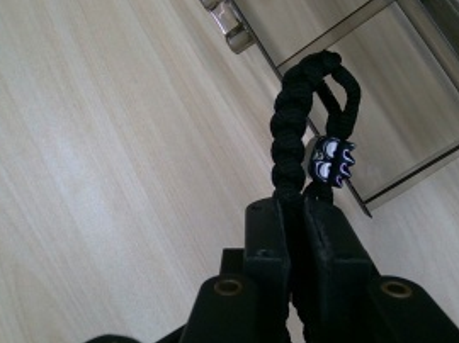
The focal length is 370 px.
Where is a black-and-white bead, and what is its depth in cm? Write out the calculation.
Pixel: (330, 162)
Edge pixels: (325, 184), (338, 140)
Size in the image = sqrt((338 - 325)^2 + (184 - 140)^2) = 46 px
Actual size ≈ 1.1 cm
Distance from the camera = focal length * actual size / size in the image = 370 * 1.1 / 46 = 8.8 cm
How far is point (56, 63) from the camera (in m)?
0.204
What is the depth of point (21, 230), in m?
0.196
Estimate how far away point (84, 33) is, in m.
0.206
